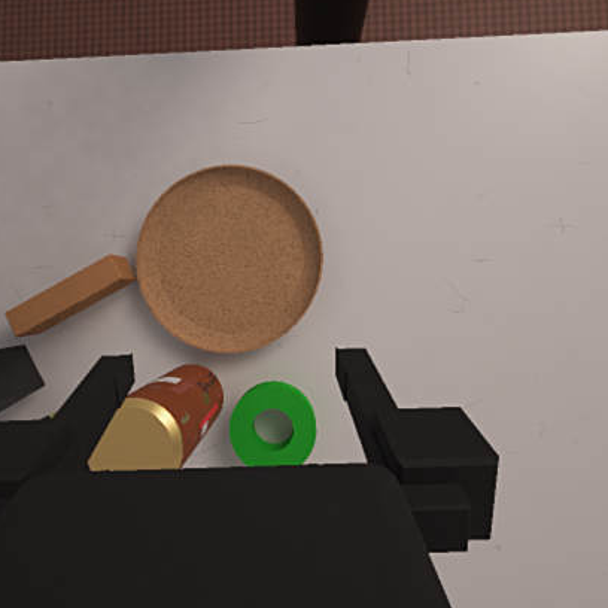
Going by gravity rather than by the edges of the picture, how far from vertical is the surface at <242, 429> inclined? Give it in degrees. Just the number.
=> 90
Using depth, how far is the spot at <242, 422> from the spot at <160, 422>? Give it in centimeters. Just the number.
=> 12
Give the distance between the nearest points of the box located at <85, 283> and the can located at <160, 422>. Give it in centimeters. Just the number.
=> 8
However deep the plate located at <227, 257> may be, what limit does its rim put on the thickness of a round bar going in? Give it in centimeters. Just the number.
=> 15
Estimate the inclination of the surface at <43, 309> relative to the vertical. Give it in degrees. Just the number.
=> 89
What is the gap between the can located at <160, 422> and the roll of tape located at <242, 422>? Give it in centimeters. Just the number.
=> 1
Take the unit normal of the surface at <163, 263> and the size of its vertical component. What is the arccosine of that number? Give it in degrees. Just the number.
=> 2
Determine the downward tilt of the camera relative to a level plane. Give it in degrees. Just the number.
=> 89
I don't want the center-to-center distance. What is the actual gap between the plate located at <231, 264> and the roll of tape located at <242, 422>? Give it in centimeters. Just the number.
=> 3
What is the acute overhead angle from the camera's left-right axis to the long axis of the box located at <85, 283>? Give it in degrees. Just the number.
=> 29
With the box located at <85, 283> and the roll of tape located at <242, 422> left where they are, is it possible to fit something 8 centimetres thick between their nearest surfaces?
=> yes
